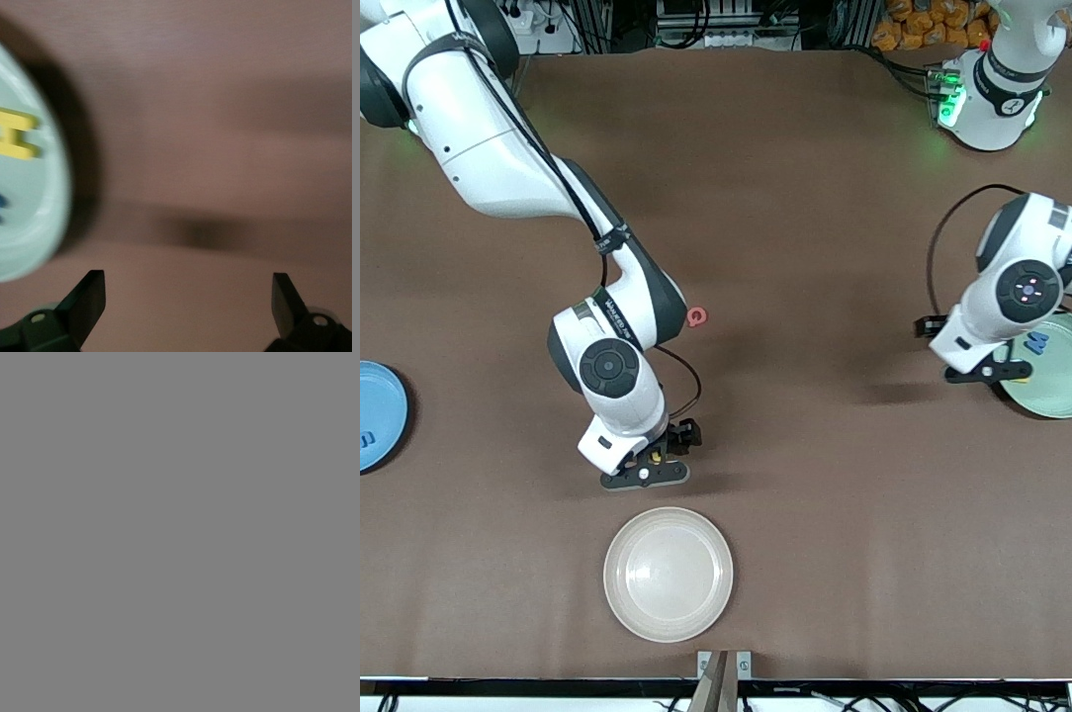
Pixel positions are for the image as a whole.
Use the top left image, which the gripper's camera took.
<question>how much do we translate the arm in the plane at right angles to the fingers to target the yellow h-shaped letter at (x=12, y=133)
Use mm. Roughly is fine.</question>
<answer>115 millimeters to the left and 90 millimeters up in the gripper frame.</answer>
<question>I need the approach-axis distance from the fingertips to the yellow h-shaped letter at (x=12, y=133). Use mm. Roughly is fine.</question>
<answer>Estimated 24 millimeters.</answer>
